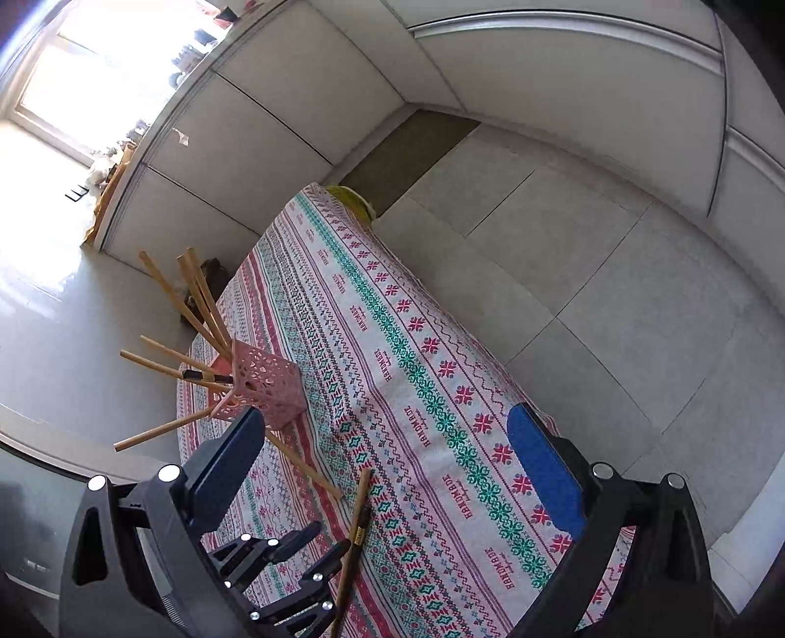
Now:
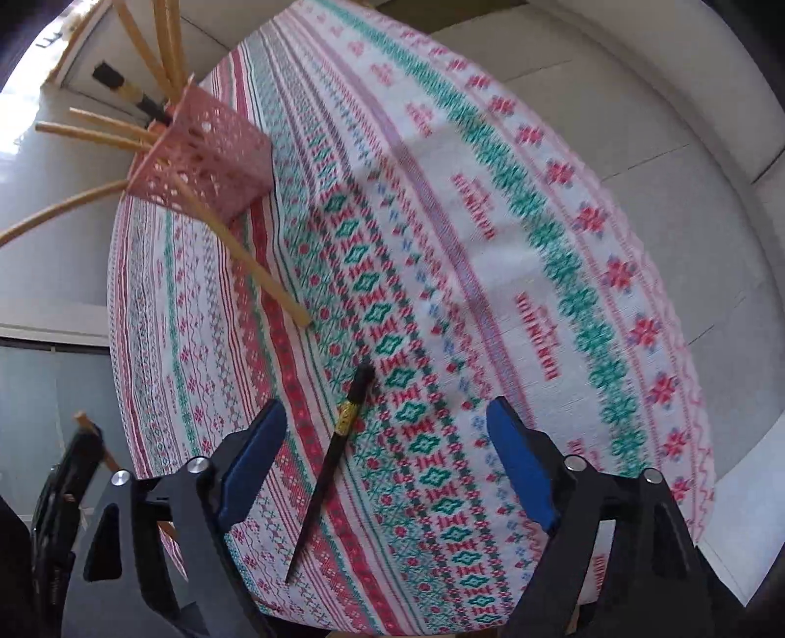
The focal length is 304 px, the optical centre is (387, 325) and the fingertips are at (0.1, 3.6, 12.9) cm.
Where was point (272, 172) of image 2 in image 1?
[304, 395]
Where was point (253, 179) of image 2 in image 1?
[293, 406]
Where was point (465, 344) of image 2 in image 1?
[421, 504]
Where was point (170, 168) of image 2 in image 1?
[238, 405]
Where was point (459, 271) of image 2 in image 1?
[414, 466]
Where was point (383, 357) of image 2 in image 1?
[382, 513]
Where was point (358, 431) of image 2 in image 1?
[374, 551]
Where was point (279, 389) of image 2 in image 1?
[329, 533]
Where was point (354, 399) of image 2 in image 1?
[362, 526]
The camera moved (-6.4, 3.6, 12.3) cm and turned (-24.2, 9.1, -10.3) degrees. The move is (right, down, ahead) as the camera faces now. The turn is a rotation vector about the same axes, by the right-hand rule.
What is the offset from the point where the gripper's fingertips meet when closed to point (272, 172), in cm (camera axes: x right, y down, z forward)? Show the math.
Same point in image 1: (304, 395)
Lens distortion: too large to triangulate
Estimated depth ≈ 20.6 cm
Right of the camera ≈ -9.1 cm
Down from the camera ≈ -12.1 cm
From the fingertips = (right, down, depth) − fingertips = (-9.1, -12.1, 20.6) − (0.1, 3.6, 12.9) = (-9.2, -15.7, 7.7) cm
If I closed now, would that point be between the fingertips? no
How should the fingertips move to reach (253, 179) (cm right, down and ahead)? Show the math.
Same point in image 1: (293, 406)
Lens distortion: too large to triangulate
Estimated depth ≈ 18.5 cm
Right of the camera ≈ -9.7 cm
Down from the camera ≈ -10.5 cm
From the fingertips = (right, down, depth) − fingertips = (-9.7, -10.5, 18.5) − (0.1, 3.6, 12.9) = (-9.8, -14.1, 5.6) cm
If I closed now, would that point be between the fingertips? no
